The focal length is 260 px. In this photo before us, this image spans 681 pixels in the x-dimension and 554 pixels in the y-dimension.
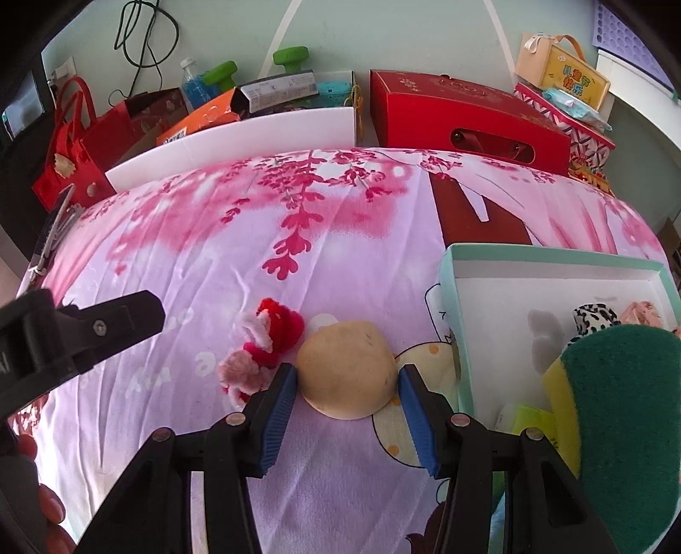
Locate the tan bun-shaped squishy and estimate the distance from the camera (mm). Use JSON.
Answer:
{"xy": [347, 369], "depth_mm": 112}

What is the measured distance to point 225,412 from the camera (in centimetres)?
11.9

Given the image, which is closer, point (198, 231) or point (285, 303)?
point (285, 303)

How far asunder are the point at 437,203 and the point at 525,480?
0.641 feet

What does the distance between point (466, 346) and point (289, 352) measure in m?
0.087

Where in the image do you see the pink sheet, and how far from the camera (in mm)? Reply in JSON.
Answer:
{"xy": [332, 239], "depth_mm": 176}

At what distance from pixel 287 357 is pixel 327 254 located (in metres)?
0.073

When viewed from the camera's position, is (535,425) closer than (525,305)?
Yes

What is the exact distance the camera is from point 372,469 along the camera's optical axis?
102 mm

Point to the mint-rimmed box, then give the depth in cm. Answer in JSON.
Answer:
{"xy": [553, 256], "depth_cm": 13.2}

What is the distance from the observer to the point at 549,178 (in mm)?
220

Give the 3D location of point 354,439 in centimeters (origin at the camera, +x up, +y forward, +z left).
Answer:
(-6.5, 11.1, -0.4)

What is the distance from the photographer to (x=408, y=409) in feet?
0.323

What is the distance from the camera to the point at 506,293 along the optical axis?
0.145 metres

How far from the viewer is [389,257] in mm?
166

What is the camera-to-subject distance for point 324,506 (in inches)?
3.66

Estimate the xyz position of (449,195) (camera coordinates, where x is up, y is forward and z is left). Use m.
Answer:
(0.089, 0.196, -0.088)

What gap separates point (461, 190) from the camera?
0.657ft

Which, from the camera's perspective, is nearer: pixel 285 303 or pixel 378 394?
pixel 378 394

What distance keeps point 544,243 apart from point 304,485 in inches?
9.29
